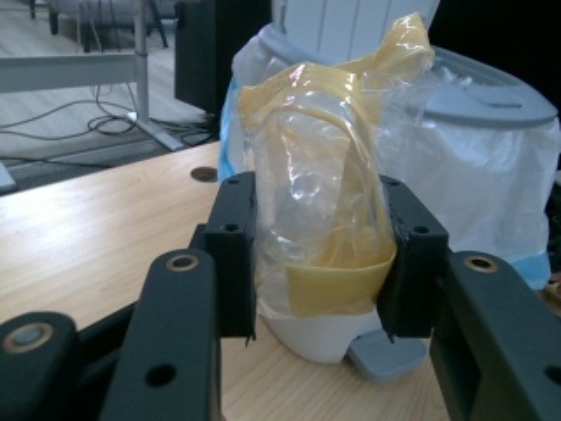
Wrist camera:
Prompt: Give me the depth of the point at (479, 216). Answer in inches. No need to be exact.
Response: 8in

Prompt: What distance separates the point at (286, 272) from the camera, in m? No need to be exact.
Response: 0.09m

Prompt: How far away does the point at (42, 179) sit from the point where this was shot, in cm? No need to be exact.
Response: 154cm

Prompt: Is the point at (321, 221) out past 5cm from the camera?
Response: Yes

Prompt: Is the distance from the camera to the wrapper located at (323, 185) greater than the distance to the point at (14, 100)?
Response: No

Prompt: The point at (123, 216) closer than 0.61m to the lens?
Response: Yes

